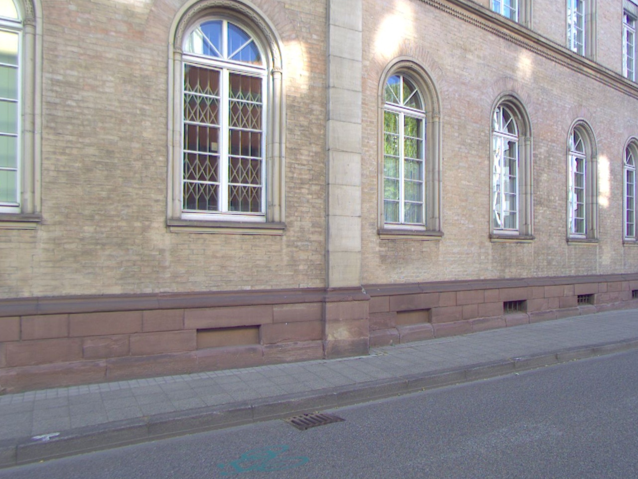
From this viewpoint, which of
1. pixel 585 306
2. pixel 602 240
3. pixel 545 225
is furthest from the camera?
pixel 602 240

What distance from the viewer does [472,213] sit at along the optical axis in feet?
30.7

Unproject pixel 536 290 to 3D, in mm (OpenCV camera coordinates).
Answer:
(4733, 1077, 10495)

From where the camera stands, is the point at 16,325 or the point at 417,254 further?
the point at 417,254

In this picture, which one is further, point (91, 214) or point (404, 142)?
point (404, 142)

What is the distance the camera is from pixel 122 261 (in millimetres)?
5792

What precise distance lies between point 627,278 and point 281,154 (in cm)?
1130

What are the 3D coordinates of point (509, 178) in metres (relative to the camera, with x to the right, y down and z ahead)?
(4.18, -1.28, 10.61)

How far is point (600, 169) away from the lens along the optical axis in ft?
40.9

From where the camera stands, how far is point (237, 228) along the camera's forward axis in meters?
6.38

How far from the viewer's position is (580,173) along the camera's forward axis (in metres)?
12.3

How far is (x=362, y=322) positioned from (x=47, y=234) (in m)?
4.13

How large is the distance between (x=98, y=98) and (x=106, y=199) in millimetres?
1104

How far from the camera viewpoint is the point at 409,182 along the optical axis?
8.84 metres

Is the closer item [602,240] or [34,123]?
[34,123]

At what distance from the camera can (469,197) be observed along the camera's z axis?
365 inches

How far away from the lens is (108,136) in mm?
5717

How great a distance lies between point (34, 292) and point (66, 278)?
1.13ft

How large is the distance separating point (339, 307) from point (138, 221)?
2869 millimetres

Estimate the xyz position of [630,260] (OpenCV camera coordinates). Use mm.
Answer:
(8774, 568, 13540)

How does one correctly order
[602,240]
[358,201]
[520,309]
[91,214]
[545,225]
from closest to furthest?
[91,214]
[358,201]
[520,309]
[545,225]
[602,240]

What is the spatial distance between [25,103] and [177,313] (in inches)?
109

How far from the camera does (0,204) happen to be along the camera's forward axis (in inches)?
213
